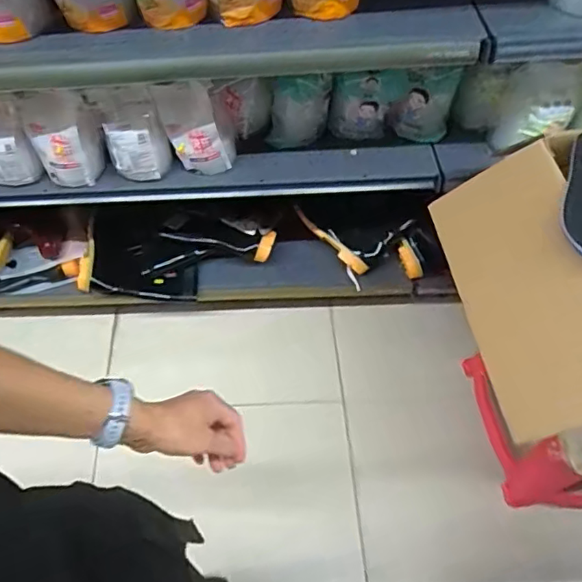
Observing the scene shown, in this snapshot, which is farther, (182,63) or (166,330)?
(166,330)

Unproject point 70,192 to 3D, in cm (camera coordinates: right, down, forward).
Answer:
(-47.7, -21.2, 110.1)

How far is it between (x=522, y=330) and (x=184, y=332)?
92.9 centimetres

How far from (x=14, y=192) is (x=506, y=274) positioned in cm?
95.9

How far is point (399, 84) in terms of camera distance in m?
1.01

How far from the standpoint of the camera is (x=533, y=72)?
1028 millimetres

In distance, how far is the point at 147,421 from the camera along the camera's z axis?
519 millimetres

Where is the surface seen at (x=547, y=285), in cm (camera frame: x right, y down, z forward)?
(33.8, -1.7, 78.6)

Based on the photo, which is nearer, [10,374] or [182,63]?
[10,374]

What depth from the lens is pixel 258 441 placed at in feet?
4.54

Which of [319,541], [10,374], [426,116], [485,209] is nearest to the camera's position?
[10,374]

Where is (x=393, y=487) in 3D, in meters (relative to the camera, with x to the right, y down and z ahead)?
(0.209, 0.407, 1.319)

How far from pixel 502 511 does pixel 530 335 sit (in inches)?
24.39

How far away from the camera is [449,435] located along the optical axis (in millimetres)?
1375

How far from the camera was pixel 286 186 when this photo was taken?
1.11 m

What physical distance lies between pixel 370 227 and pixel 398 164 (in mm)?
259

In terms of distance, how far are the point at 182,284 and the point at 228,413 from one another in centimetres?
83.9

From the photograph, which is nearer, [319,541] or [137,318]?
[319,541]

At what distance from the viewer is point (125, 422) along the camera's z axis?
1.658 ft

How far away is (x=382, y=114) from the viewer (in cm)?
107.5

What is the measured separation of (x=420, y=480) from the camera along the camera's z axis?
52.14 inches

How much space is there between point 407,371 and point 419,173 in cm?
55.6

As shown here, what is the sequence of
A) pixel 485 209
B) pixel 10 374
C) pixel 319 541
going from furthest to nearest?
pixel 319 541 > pixel 485 209 > pixel 10 374
